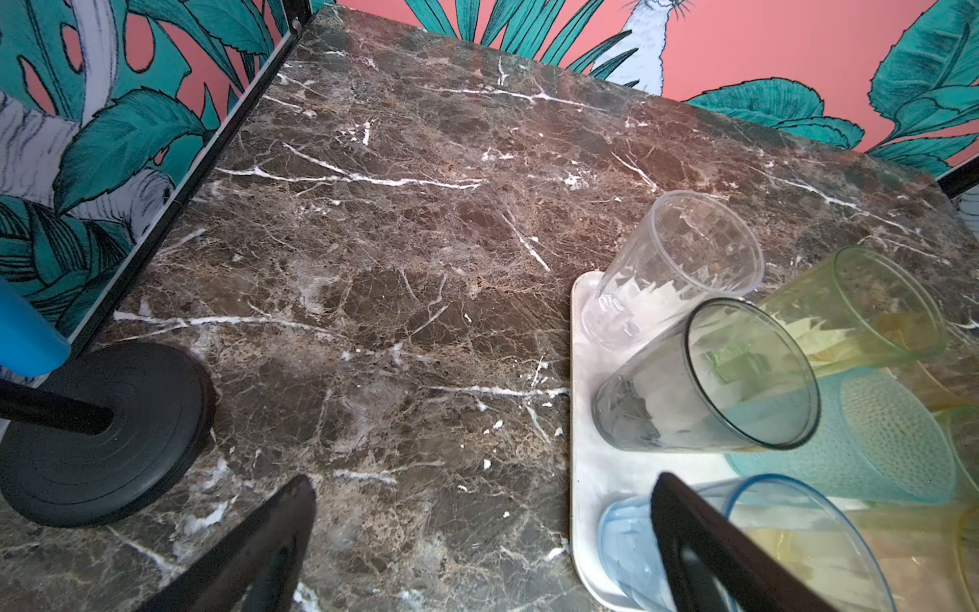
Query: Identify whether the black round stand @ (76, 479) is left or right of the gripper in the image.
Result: left
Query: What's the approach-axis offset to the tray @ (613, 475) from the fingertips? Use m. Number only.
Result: 0.135
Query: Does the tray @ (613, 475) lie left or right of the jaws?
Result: right
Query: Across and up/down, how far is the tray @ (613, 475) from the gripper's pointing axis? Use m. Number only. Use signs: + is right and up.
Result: [0.114, -0.172]
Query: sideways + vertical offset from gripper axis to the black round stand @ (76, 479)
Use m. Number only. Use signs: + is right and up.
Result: [-0.256, -0.107]
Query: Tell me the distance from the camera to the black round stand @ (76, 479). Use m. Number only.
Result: 0.217
